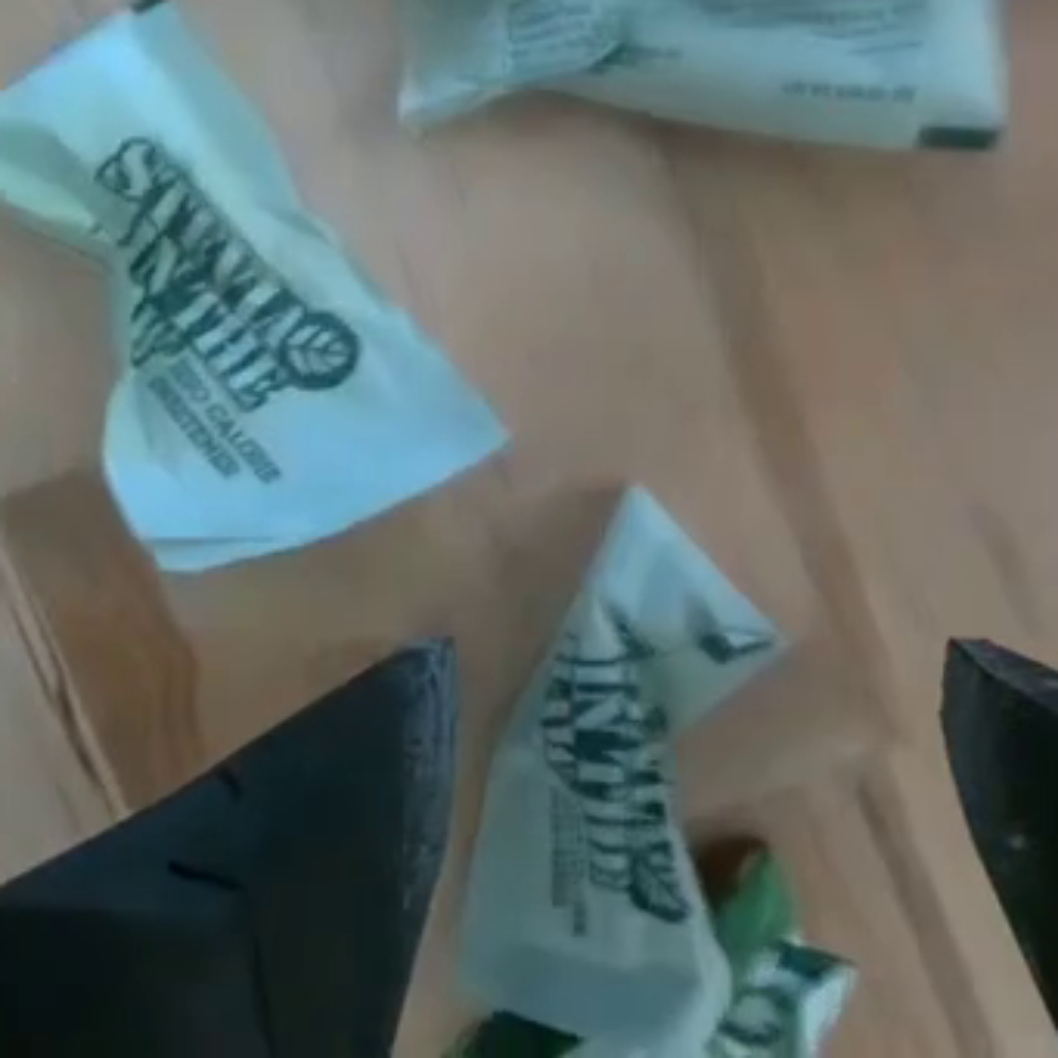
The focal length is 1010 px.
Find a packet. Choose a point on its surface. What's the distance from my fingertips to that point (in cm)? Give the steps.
Where the fingertips would meet: pixel (709, 673), depth ≈ 10.9 cm
Packet: pixel (296, 411), depth ≈ 10.2 cm
Ahead = object depth − fingertip depth = 10.2 − 10.9 = -0.7 cm
Right of the fingertips ≈ -4.3 cm
Down from the fingertips ≈ -2.8 cm
Straight-line distance = √(ahead² + right² + down²) = √((-0.7)² + (-4.3)² + (-2.8)²) = 5.2 cm
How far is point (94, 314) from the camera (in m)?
0.107
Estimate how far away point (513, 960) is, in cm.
11.4
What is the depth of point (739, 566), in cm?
11.5
